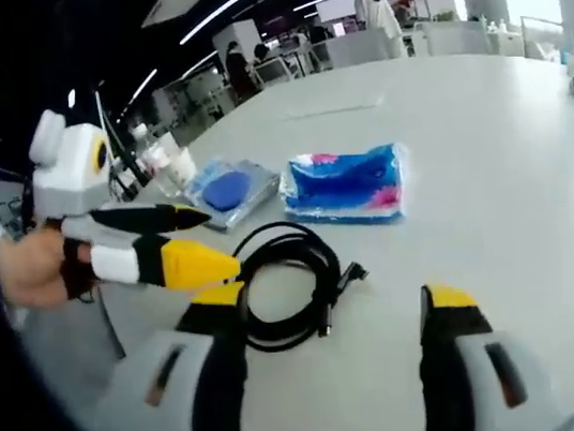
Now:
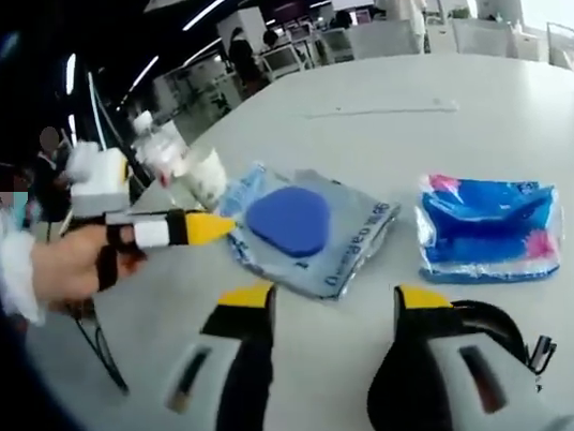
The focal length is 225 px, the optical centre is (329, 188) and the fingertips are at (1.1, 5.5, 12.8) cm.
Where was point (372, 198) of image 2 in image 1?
[272, 173]
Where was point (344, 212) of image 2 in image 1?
[257, 184]
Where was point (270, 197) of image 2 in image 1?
[219, 179]
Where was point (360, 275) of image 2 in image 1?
[252, 218]
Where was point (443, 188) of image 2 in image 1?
[320, 161]
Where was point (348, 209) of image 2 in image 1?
[260, 181]
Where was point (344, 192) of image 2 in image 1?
[260, 171]
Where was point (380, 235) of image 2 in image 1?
[264, 192]
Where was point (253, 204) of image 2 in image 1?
[208, 184]
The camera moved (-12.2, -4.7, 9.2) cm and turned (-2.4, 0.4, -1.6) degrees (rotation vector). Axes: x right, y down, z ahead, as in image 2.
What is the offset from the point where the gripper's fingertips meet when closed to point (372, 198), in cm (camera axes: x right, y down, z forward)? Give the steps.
In image 1: (272, 173)
Lens distortion: small
Without the rotation = (272, 173) rotated by (2.4, -0.4, 1.6) degrees = (271, 162)
Parallax in x = 271 − 372 = -101 px
Pixels from centre = 271 − 329 = -58 px
Depth = (focal length × move right − pixels from centre × move ahead) ÷ parallax = (225 × (-12.2) − (-58) × 9.2) ÷ (-101) = (-2745 − (-533.6)) ÷ (-101) = -2211.4 ÷ (-101) = 21.9 cm
Right of the camera = (x − centre x) × depth ÷ focal length = (372 − 329) × 21.9 ÷ 225 = 4.2 cm
Down from the camera = (y − centre y) × depth ÷ focal length = (198 − 188) × 21.9 ÷ 225 = 1.0 cm
Offset = (right, down, depth) − fingertips = (4.2, 1.0, 21.9) − (1.1, 5.5, 12.8) = (3.1, -4.5, 9.1) cm
Is that point where the fingertips would close? no
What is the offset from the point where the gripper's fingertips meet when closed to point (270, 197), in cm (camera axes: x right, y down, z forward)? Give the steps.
In image 1: (219, 179)
Lens distortion: too large to triangulate
Depth by eye ≈ 26.2 cm
Right of the camera ≈ -7.1 cm
Down from the camera ≈ 1.1 cm
Offset = (right, down, depth) − fingertips = (-7.1, 1.1, 26.2) − (1.1, 5.5, 12.8) = (-8.2, -4.4, 13.4) cm
Is that point where the fingertips would close? no
